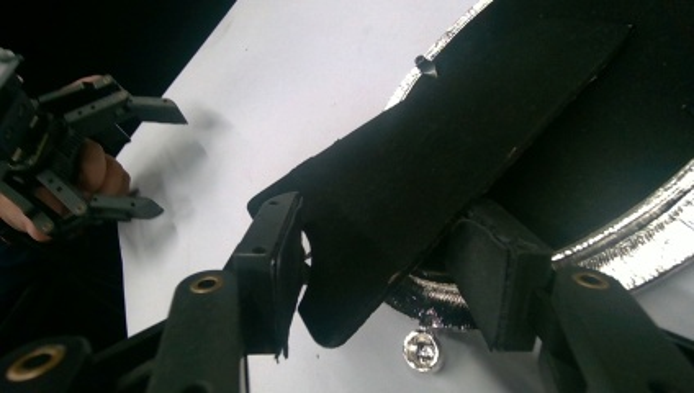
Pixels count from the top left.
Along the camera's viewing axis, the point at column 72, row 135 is 11 inches out.
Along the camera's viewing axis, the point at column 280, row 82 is 11 inches out.
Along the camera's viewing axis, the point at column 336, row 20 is 10 inches out.
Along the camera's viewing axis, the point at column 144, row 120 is 11 inches out.
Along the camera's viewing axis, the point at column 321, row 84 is 9 inches out.
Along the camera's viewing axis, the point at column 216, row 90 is 14 inches out.
